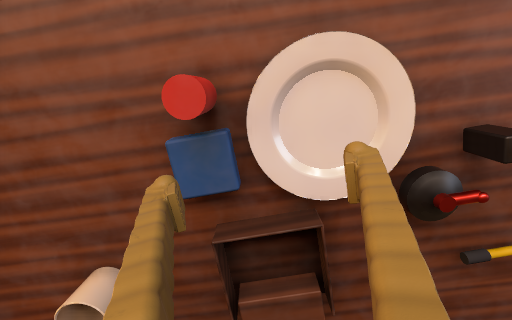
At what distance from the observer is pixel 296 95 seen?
16.21 inches

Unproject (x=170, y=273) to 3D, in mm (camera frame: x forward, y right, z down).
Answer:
(133, -43, 57)

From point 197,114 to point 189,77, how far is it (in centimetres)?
4.6

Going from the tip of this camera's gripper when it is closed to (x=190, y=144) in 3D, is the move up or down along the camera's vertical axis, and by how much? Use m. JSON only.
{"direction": "up", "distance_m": 0.041}

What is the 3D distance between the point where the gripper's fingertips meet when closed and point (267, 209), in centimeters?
24.7

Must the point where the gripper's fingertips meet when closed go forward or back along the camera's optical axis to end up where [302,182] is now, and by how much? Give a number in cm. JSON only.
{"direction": "forward", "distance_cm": 20.5}

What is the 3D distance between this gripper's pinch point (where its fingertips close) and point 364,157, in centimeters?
8.6

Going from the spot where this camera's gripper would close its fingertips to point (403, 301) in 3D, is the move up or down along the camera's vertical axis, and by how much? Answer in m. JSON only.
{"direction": "down", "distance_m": 0.022}

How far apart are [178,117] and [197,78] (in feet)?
0.18

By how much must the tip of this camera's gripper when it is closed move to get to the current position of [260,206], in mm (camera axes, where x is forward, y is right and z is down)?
(235, 3, 65)

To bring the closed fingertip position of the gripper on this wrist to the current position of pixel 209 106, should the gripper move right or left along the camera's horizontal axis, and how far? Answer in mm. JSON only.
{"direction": "left", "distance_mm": 71}

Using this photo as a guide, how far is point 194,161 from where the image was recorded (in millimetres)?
410

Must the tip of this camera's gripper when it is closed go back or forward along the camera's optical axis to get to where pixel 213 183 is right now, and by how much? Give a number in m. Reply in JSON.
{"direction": "forward", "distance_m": 0.187}

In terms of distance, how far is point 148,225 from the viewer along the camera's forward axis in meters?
0.15

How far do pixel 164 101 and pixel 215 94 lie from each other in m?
0.09

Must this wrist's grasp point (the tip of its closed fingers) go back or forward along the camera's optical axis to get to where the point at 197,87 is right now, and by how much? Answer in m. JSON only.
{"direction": "forward", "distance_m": 0.095}

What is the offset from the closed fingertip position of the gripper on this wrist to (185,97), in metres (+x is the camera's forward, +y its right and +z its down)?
(0.098, -0.093, -0.096)

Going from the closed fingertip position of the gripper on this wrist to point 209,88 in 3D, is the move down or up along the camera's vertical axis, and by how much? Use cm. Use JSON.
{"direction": "up", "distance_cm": 11.7}

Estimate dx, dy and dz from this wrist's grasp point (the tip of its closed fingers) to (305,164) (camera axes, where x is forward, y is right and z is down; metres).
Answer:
(0.208, 0.077, -0.010)

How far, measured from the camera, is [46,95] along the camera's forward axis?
420 millimetres
